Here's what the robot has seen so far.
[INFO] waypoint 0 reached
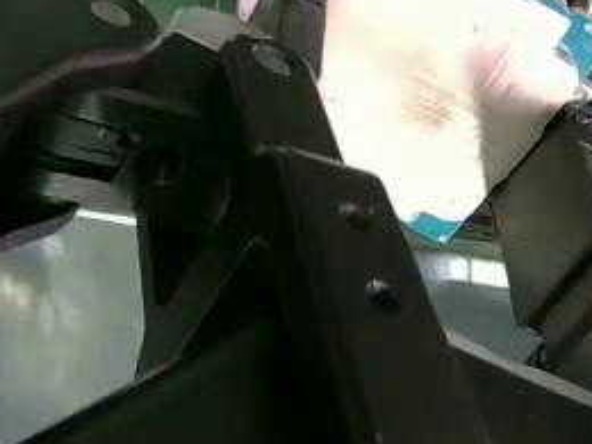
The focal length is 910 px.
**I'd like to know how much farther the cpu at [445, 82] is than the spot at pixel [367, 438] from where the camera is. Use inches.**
around 3.1 inches

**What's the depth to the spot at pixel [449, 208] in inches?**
around 6.4 inches

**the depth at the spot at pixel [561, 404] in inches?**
around 3.5 inches

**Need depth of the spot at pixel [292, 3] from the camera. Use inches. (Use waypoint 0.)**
around 5.1 inches

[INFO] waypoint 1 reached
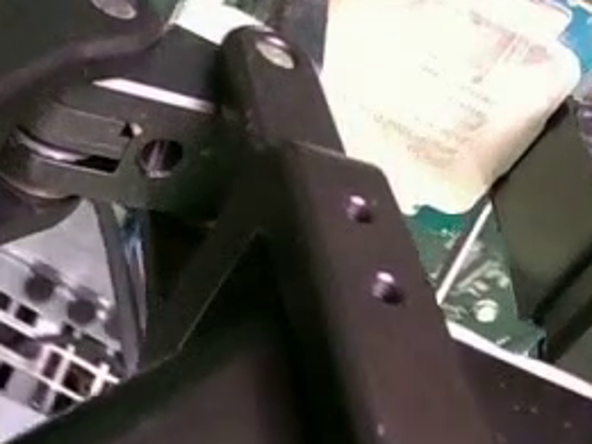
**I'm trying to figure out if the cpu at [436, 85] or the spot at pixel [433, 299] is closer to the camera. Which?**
the spot at pixel [433, 299]

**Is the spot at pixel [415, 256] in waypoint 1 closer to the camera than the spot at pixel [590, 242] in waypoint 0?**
yes

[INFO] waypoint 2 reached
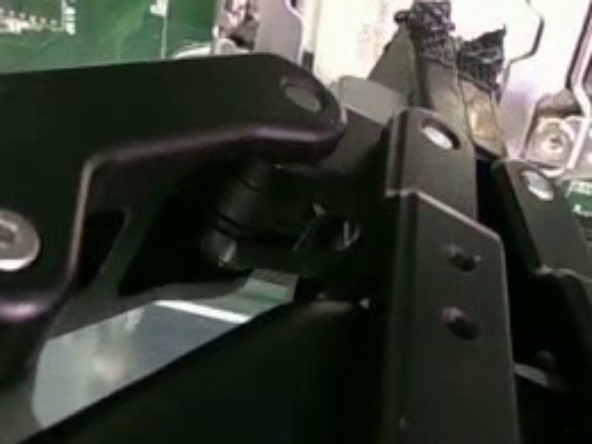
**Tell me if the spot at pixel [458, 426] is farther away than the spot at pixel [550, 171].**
no

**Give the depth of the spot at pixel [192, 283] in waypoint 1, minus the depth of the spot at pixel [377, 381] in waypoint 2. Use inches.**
1.0 inches

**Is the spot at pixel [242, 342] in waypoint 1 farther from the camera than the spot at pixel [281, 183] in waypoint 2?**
no

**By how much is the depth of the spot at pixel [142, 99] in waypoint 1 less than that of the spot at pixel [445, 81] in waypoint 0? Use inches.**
1.7 inches

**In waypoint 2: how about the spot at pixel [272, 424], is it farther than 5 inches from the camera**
no

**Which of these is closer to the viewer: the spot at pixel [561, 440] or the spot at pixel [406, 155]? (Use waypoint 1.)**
the spot at pixel [561, 440]

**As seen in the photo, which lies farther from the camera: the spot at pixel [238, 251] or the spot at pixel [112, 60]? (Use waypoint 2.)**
the spot at pixel [112, 60]

